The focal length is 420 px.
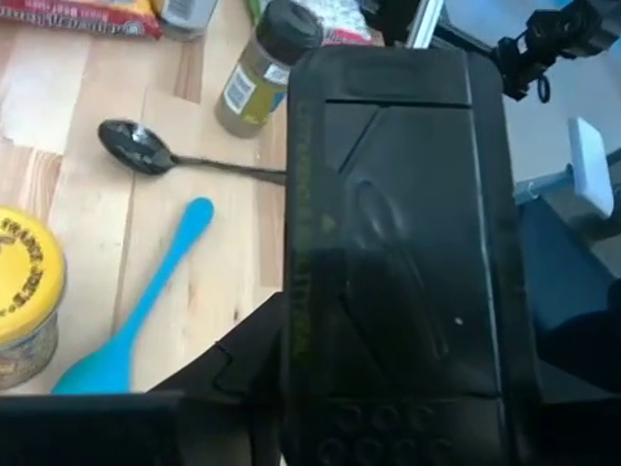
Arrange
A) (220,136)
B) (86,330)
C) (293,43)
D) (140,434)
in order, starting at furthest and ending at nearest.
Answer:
(220,136) → (293,43) → (86,330) → (140,434)

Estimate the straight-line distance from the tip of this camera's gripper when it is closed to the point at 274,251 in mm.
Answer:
220

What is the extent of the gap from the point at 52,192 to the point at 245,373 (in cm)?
25.4

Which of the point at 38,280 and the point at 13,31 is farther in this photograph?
the point at 13,31

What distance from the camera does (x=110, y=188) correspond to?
0.923 ft

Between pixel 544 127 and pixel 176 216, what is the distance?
2897mm

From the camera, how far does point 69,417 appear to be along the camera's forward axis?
35 millimetres

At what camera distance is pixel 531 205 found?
3.656 feet

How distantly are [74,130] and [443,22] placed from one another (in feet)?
1.760

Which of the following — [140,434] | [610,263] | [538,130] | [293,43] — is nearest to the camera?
[140,434]

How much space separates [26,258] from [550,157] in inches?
112.05

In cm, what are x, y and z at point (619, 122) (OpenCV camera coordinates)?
(250.2, -89.7, 336.0)

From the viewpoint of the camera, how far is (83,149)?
0.284 metres

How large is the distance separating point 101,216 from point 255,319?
0.223m

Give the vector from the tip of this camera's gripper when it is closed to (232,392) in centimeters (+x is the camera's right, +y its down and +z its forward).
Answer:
(-2.1, 0.2, -5.1)

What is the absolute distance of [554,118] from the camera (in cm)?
277.2

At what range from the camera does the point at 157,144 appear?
293 mm

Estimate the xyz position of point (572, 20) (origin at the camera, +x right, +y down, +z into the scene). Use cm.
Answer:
(34.9, -28.3, 55.3)

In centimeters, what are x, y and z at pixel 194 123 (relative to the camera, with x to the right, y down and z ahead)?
(-9.3, -8.8, 33.9)

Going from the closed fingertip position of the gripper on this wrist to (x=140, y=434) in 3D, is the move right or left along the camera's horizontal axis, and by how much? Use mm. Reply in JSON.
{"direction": "left", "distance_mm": 25}

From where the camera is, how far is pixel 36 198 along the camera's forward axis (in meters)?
0.255

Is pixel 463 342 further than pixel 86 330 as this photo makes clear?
No

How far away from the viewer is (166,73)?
34.7 centimetres

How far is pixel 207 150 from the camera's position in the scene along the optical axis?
33.4 cm

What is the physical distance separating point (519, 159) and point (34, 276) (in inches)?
99.58

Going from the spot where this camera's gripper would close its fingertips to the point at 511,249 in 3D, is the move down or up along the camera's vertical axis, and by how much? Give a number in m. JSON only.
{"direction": "up", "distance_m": 0.018}

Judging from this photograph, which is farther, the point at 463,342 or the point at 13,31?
the point at 13,31
